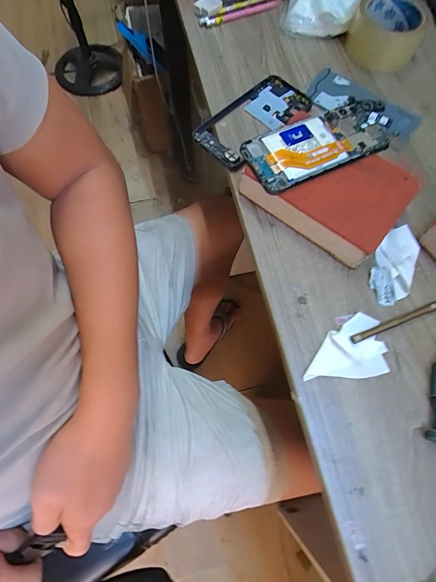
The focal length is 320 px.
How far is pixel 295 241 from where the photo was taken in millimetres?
359

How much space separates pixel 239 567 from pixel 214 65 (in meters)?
1.11

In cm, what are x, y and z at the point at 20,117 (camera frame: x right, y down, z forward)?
(-15.0, -13.1, 24.4)

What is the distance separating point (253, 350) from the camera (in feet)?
3.66

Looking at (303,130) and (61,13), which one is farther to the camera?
(61,13)

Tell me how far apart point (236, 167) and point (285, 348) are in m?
0.22

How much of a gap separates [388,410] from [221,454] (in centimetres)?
21.8

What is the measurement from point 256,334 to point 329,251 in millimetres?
774

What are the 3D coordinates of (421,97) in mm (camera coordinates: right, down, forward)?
(299, -283, 469)

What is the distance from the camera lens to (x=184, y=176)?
4.096 ft

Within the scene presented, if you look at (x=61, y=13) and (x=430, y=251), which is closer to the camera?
(x=430, y=251)

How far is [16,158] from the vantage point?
10.70 inches

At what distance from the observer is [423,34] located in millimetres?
420

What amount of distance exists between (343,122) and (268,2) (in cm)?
28.0

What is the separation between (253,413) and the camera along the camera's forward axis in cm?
46.5

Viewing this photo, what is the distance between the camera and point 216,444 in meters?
0.42

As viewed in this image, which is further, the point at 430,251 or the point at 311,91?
the point at 311,91

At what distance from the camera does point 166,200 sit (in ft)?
4.06

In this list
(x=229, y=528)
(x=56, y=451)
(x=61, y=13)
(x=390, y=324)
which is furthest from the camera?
(x=61, y=13)

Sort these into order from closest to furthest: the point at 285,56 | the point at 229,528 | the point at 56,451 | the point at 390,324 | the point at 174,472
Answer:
the point at 56,451
the point at 390,324
the point at 174,472
the point at 285,56
the point at 229,528

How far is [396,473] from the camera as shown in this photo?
27.6 centimetres

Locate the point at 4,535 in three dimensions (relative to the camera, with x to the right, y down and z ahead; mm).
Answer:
(-192, 220, 289)

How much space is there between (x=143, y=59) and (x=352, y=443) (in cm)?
123.2
